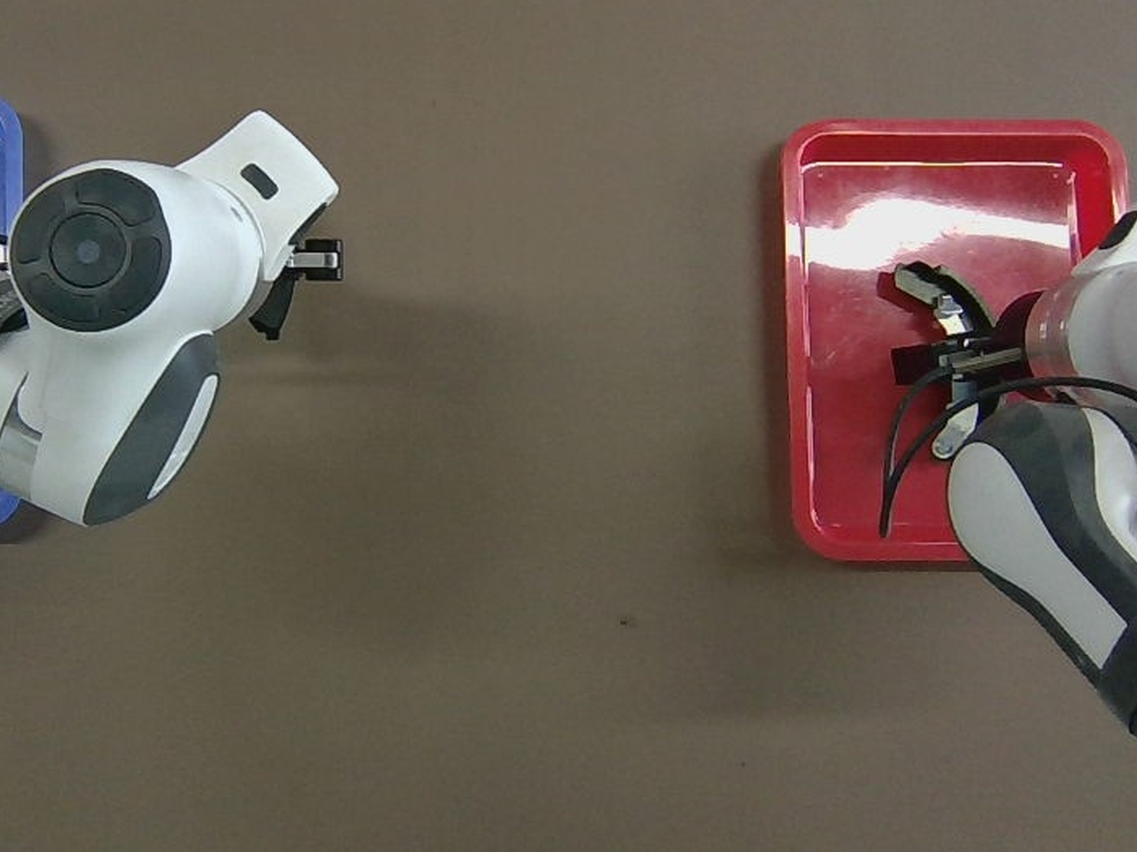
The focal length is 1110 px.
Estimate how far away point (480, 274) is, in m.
0.870
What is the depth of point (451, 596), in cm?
83.8
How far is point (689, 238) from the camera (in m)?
0.873
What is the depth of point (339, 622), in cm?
83.8
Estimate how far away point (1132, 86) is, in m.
0.881
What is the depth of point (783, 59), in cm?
88.5
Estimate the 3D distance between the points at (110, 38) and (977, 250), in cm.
70.3
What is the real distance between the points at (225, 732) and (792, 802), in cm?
42.2
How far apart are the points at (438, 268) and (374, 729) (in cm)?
35.1
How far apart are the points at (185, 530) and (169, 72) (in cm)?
36.2
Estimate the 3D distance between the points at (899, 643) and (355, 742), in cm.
41.6
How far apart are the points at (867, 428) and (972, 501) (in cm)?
28.6
